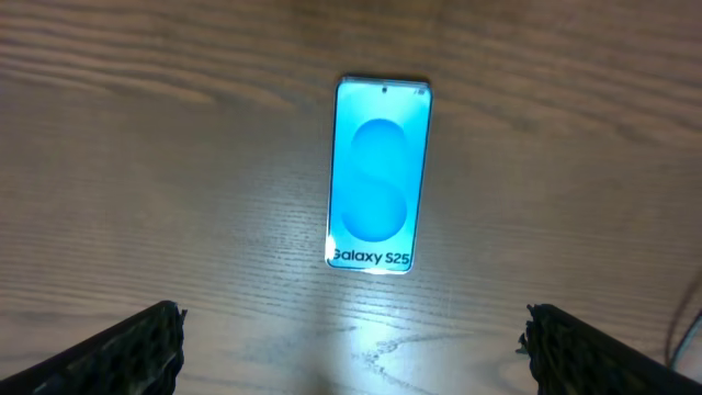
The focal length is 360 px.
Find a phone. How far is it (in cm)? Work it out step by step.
Location: (384, 104)
Edges: (372, 272), (385, 78)
Size in pixels = √((385 − 372)² + (272 − 78)²) = 194 px
Actual size ≈ 14.8 cm
Depth = focal length × actual size / size in pixels = 360 × 14.8 / 194 = 27.5 cm
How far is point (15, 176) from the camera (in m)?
0.270
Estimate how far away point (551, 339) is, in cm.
8.3
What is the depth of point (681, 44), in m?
0.252
